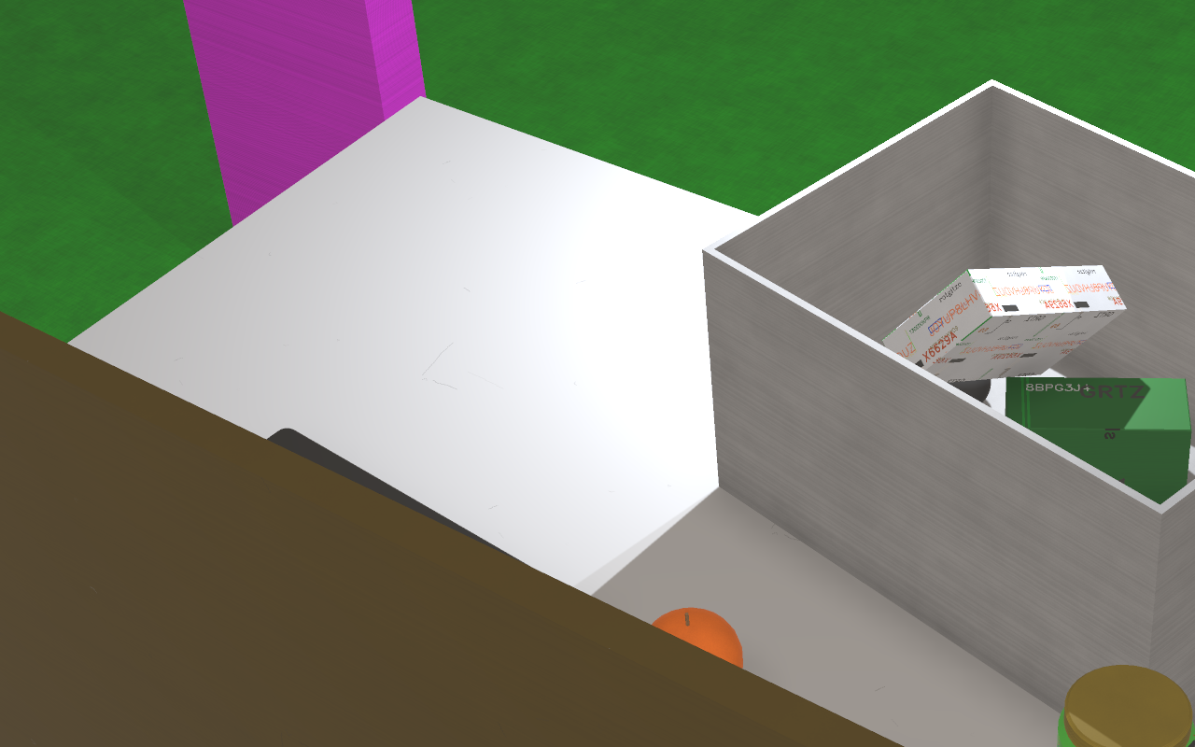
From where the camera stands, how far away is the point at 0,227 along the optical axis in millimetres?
3445

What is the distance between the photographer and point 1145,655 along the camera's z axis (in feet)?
4.784

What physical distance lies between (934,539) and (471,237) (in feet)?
2.066

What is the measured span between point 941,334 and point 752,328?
0.130 m

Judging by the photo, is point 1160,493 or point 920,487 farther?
point 1160,493

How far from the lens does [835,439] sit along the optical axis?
1.616m

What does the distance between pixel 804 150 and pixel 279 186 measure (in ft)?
2.646

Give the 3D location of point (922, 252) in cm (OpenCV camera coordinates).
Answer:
(25.1, -9.3, 180.5)

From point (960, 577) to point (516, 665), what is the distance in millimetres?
662

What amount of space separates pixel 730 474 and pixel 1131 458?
29.2 cm

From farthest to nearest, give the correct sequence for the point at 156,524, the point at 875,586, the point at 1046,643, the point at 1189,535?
the point at 875,586
the point at 1046,643
the point at 1189,535
the point at 156,524

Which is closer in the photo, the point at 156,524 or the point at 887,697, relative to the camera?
the point at 156,524

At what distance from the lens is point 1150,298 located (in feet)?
5.723

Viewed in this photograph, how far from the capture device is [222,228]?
3392 millimetres

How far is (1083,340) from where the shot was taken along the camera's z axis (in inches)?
67.30

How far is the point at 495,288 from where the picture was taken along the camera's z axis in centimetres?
199.5

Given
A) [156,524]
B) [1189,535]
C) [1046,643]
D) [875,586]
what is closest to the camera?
[156,524]

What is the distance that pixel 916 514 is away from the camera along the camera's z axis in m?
1.582

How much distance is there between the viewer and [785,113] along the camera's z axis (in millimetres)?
3505

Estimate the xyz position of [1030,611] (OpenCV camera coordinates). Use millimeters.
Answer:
(283, 156, 1532)

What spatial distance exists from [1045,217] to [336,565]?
0.916 meters

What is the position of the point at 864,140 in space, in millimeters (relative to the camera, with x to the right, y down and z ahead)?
(391, -341, 3429)
